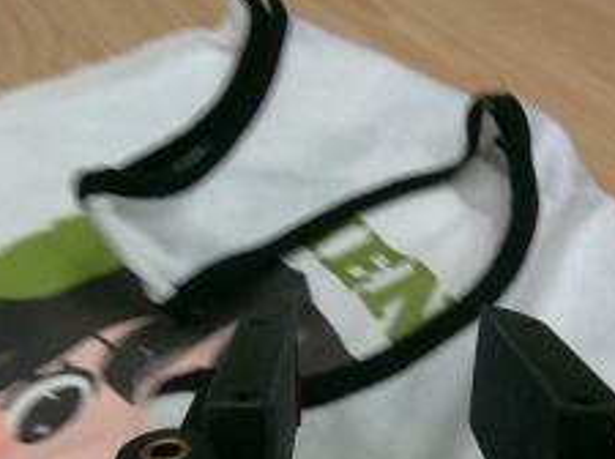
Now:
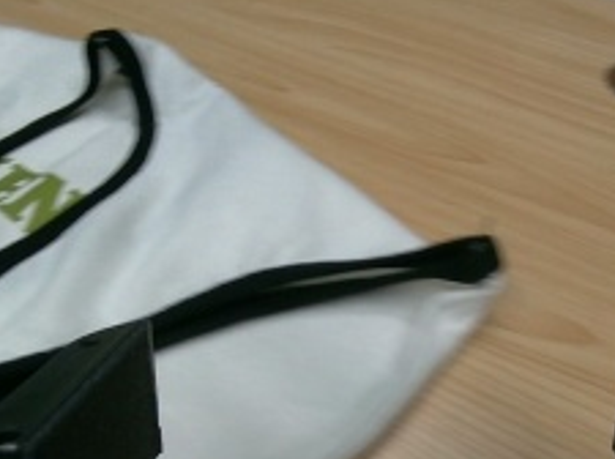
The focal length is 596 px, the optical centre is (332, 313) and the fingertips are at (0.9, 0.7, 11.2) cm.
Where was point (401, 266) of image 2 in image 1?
out of view
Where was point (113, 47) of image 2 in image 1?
[499, 115]
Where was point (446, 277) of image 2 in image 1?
out of view
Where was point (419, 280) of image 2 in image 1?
out of view
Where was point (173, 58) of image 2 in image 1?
[562, 143]
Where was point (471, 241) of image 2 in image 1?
out of view
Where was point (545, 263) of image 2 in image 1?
out of view
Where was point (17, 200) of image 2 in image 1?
[382, 290]
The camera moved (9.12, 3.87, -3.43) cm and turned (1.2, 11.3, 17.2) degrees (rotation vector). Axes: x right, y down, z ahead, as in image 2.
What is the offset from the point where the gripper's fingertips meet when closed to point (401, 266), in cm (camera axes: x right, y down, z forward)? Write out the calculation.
Match in image 1: out of view, so can't triangulate
Depth ≈ 17.9 cm
Right of the camera = (x - centre x) * depth / focal length = (401 - 332) * 17.9 / 596 = 2.1 cm
Down from the camera = (y - centre y) * depth / focal length = (266 - 313) * 17.9 / 596 = -1.4 cm
From the fingertips = (right, down, depth) - fingertips = (2.1, -1.4, 17.9) - (0.9, 0.7, 11.2) = (1.2, -2.1, 6.7) cm
Is that point where the fingertips would close? no
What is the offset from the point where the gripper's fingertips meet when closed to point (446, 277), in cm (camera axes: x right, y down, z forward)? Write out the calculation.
Match in image 1: out of view, so can't triangulate
Depth ≈ 17.9 cm
Right of the camera = (x - centre x) * depth / focal length = (446 - 332) * 17.9 / 596 = 3.4 cm
Down from the camera = (y - centre y) * depth / focal length = (277 - 313) * 17.9 / 596 = -1.1 cm
From the fingertips = (right, down, depth) - fingertips = (3.4, -1.1, 17.9) - (0.9, 0.7, 11.2) = (2.5, -1.8, 6.7) cm
Is that point where the fingertips would close? no
